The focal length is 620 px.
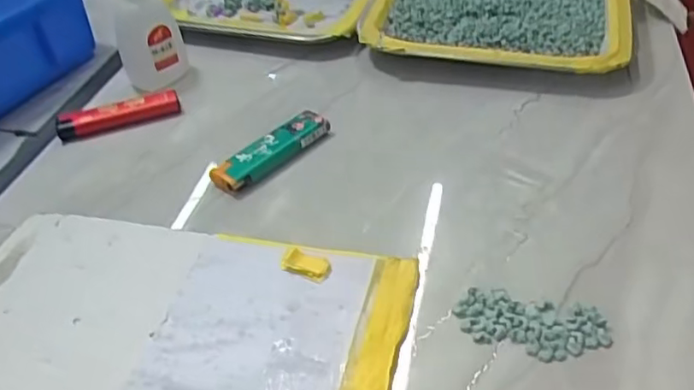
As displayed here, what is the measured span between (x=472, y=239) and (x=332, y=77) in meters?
0.189

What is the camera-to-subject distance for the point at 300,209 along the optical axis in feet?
1.126

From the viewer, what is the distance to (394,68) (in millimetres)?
440

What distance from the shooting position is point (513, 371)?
0.260m

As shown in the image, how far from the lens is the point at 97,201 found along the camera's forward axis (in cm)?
36.3

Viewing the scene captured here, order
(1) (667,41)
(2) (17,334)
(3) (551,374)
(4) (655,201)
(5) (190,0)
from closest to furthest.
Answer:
(3) (551,374)
(2) (17,334)
(4) (655,201)
(1) (667,41)
(5) (190,0)

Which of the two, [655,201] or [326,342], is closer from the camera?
[326,342]

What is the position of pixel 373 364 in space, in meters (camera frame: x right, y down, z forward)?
(0.011, 0.072, 0.262)

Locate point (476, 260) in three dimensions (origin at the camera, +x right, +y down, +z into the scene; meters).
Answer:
(0.064, 0.032, 0.306)

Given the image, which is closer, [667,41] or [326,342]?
[326,342]

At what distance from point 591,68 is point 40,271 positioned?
0.348 m

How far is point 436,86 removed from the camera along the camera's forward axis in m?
0.430

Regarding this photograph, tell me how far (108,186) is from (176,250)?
3.20 inches

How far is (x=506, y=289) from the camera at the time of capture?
28.8 cm

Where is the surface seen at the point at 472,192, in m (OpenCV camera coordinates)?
(0.069, -0.001, 0.340)

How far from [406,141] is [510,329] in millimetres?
149

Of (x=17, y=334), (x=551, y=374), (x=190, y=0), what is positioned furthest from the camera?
(x=190, y=0)

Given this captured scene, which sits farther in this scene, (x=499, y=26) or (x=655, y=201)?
(x=499, y=26)

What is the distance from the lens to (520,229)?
12.65 inches

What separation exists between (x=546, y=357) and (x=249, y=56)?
32.1 cm

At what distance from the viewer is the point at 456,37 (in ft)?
1.504

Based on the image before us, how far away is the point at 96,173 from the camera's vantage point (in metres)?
0.378

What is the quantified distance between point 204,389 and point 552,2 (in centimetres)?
39.5
